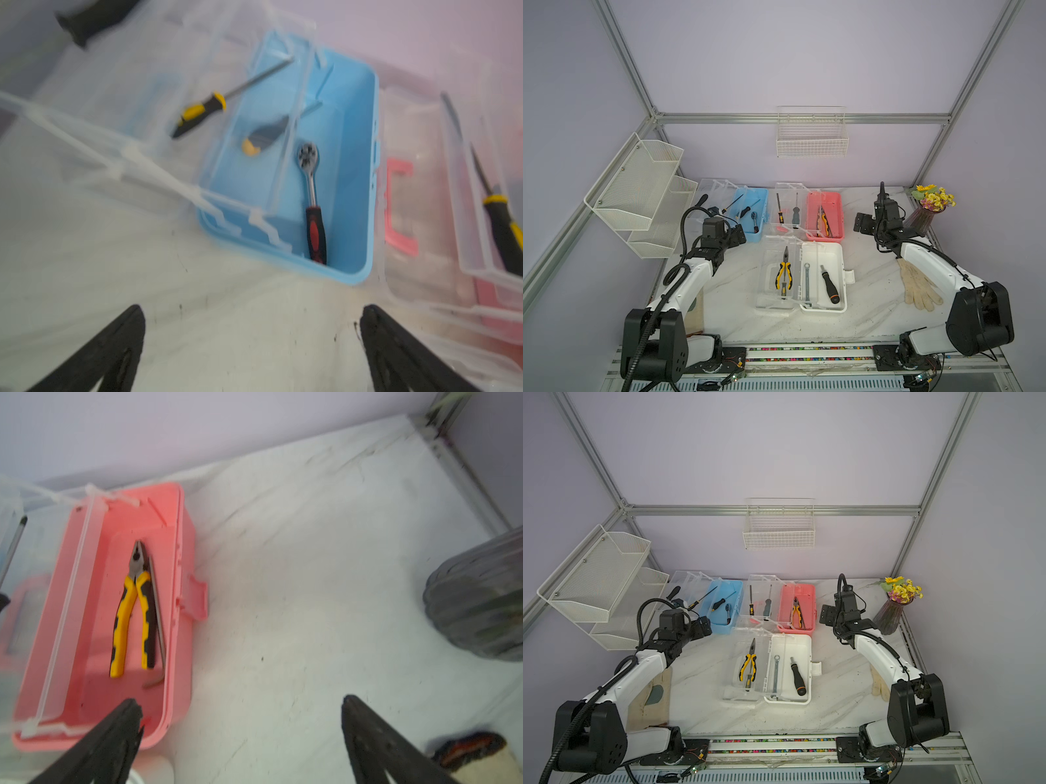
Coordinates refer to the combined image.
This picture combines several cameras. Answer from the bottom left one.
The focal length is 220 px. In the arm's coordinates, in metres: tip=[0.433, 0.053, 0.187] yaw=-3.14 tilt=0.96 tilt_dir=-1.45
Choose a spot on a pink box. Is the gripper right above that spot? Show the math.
Pink box: pixel (98, 664)
Where the gripper would land: (263, 710)
Error right in the image ≈ -0.210 m
Error up in the image ≈ 0.047 m
Image right, in the arm's axes = (cos(yaw), sin(yaw)) = (cos(-3.14), sin(-3.14)) = (-1.000, -0.002)
Image up, in the arm's axes = (-sin(yaw), cos(yaw)) = (0.002, -1.000)
Move = error right * image right + error up * image up = -0.210 * (-1.000, -0.002) + 0.047 * (0.002, -1.000) = (0.210, -0.047) m
New position = tip + move = (0.433, 0.053) + (0.210, -0.047) = (0.643, 0.006) m
Length of the move = sqrt(0.210^2 + (-0.047)^2) = 0.215 m
Lined up (within 0.02 m)? 0.215 >= 0.02, so no
